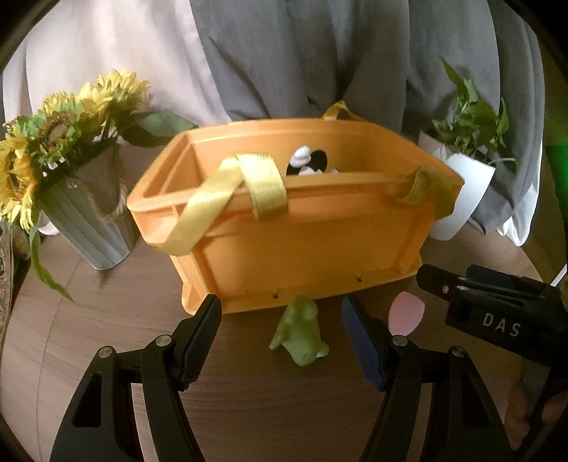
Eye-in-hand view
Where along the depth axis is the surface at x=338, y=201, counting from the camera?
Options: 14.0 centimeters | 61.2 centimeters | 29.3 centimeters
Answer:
14.0 centimeters
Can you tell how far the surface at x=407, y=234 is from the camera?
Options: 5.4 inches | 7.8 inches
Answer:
7.8 inches
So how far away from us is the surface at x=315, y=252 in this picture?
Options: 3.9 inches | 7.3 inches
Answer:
7.3 inches
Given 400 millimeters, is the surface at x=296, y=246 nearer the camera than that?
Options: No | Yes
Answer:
Yes
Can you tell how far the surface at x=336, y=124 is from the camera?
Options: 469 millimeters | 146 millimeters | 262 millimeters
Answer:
262 millimeters
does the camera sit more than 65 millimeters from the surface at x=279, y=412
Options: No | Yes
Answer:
Yes
